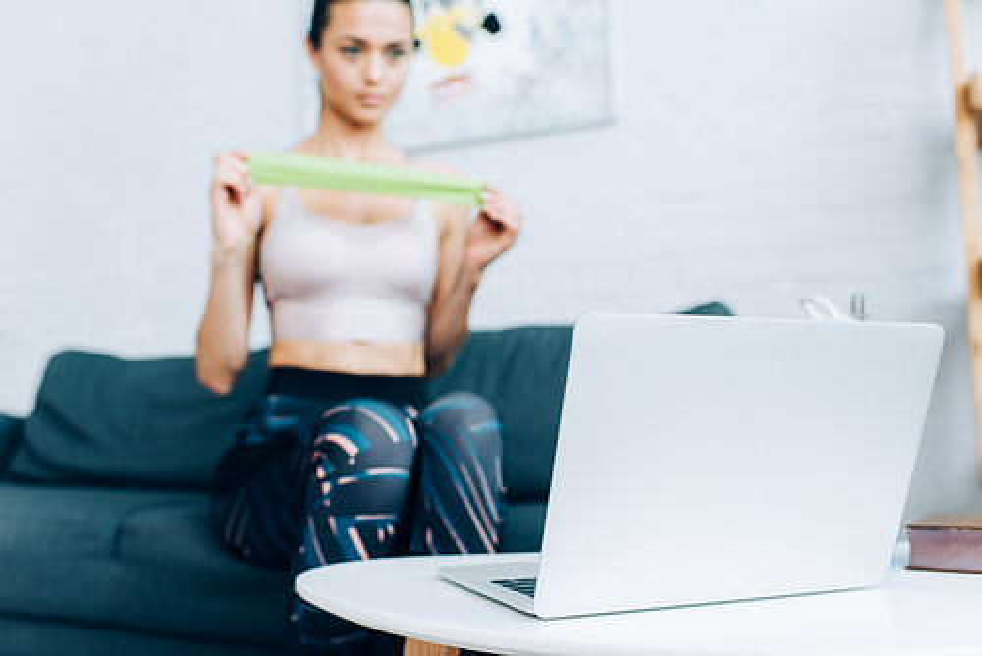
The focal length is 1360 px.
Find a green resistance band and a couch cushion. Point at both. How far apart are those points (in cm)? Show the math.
Green resistance band: at (362, 177), depth ≈ 178.9 cm
Couch cushion: at (130, 421), depth ≈ 242.9 cm
Offset across the image ≈ 59.8 cm
Depth offset = 242.9 - 178.9 = 64.0 cm
Distance = √(offset across the image² + depth offset²) = √(59.8² + 64.0²) = 87.6 cm
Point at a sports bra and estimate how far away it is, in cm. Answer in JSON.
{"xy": [348, 273], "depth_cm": 187.1}
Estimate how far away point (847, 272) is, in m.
2.261
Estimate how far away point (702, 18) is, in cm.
240.2
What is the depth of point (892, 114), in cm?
224.3
